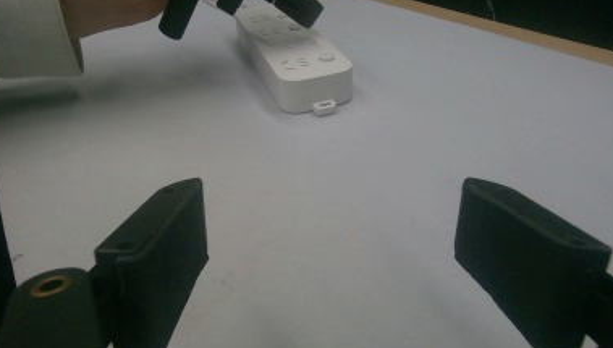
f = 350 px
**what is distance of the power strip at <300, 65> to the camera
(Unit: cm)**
Somewhere near 29.8 centimetres.

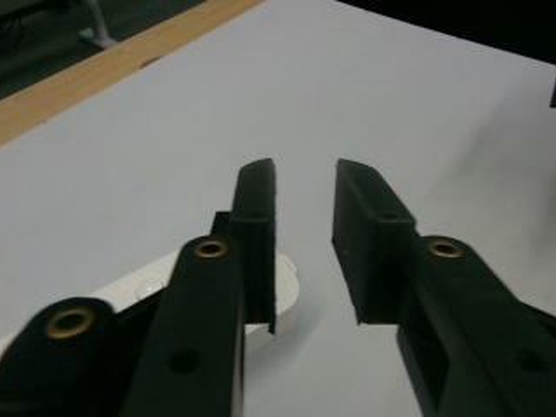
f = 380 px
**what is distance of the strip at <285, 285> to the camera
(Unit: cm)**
Somewhere near 21.5 centimetres.

